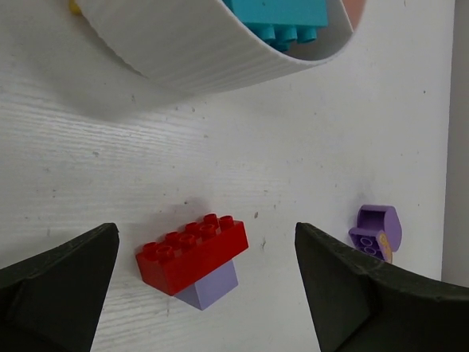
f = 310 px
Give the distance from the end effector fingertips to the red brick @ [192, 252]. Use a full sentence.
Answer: The separation between the fingertips and the red brick @ [192, 252] measures 1.3 in.
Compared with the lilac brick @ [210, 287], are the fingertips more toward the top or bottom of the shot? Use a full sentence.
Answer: The fingertips are nearer the top of the shot than the lilac brick @ [210, 287].
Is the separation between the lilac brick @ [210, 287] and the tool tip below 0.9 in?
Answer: No
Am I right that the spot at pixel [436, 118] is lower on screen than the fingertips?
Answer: No.
